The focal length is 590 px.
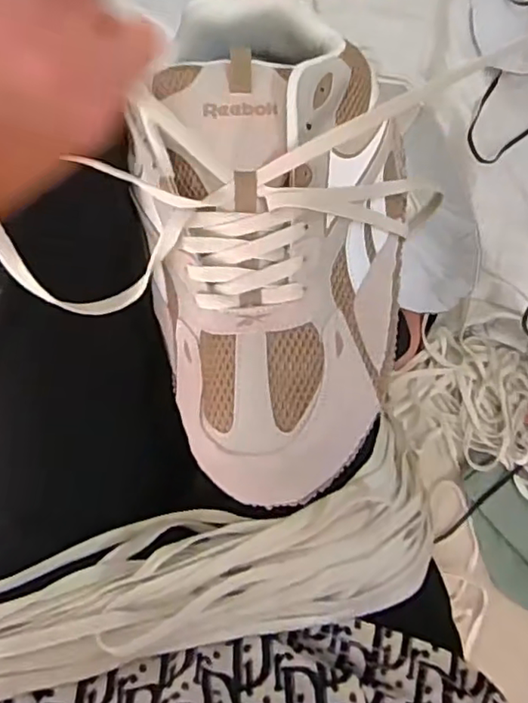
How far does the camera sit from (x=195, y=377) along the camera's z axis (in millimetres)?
324

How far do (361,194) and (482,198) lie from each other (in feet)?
1.334

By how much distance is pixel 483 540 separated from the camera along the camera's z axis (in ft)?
2.452

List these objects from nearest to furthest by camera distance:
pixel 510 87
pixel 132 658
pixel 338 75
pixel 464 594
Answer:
1. pixel 338 75
2. pixel 132 658
3. pixel 510 87
4. pixel 464 594

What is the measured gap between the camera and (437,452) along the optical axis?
0.729m

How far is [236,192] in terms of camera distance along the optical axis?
0.933ft

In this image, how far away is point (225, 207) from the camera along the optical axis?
0.286m

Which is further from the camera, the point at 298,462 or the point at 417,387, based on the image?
the point at 417,387

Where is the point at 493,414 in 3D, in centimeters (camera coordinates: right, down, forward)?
(26.8, 6.4, 71.3)

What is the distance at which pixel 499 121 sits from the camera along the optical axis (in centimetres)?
64.2

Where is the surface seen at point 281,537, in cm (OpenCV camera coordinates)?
(0.9, 9.2, 33.5)

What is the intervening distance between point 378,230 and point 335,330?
6.4 centimetres

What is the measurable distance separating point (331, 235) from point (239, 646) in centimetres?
22.2

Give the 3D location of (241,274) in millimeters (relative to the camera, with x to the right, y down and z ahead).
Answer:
(-12, -42, 296)

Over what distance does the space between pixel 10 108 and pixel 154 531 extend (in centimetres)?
25.8

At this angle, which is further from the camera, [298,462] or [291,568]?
[291,568]

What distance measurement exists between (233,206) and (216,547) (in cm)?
18.1

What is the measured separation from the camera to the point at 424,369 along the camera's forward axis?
66.0cm

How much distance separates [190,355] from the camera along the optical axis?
323mm

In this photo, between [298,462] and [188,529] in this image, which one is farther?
[188,529]

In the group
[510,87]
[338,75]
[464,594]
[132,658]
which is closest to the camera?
[338,75]

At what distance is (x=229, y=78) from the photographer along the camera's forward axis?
279 millimetres
